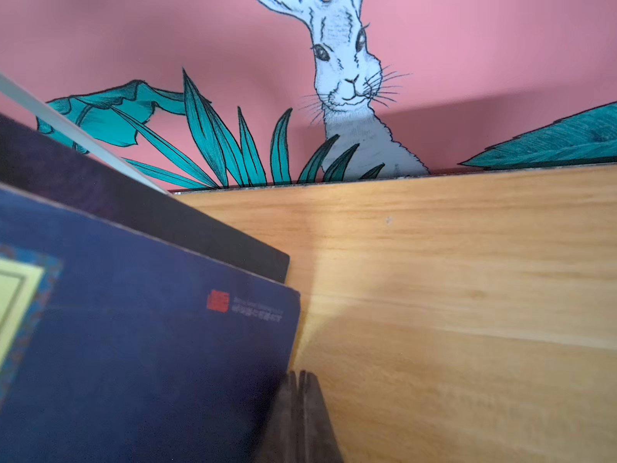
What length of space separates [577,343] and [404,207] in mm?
64

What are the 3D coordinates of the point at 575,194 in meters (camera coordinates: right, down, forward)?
(0.091, -0.012, 0.094)

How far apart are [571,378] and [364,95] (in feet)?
0.85

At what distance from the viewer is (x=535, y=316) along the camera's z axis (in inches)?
3.36

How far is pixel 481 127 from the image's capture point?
0.960 feet

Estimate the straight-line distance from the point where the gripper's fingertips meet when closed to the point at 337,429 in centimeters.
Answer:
2.0

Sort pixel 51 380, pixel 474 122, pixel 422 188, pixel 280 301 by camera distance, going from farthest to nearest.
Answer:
pixel 474 122 > pixel 422 188 > pixel 280 301 > pixel 51 380

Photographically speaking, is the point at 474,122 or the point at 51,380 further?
the point at 474,122

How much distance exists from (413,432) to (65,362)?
0.10 metres

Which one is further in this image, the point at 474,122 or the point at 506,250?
the point at 474,122

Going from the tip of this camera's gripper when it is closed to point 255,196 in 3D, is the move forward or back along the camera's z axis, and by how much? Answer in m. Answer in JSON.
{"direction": "forward", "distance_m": 0.048}

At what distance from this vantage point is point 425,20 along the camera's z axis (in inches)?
8.30

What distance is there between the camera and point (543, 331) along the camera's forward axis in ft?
0.27

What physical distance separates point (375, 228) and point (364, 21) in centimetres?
18.8

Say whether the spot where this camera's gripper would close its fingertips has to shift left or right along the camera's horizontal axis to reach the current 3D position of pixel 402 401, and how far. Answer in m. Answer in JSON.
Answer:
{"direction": "right", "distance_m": 0.037}

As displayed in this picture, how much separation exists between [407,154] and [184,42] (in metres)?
0.27

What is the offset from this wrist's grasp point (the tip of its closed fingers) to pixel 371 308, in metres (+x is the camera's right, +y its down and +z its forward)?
(0.029, -0.025, 0.008)

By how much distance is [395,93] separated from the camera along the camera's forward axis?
26.8 cm

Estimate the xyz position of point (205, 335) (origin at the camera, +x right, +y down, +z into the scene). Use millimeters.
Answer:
(-28, 27, 69)

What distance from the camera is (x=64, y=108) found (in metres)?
0.34

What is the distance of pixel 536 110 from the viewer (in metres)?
0.27

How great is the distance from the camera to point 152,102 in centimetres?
31.3

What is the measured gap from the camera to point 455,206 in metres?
0.11

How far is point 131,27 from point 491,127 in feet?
1.22

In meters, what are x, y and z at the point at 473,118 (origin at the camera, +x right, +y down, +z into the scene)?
(0.171, -0.110, 0.284)

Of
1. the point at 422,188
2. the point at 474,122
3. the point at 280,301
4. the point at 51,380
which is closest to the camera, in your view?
the point at 51,380

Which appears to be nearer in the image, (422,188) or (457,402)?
(457,402)
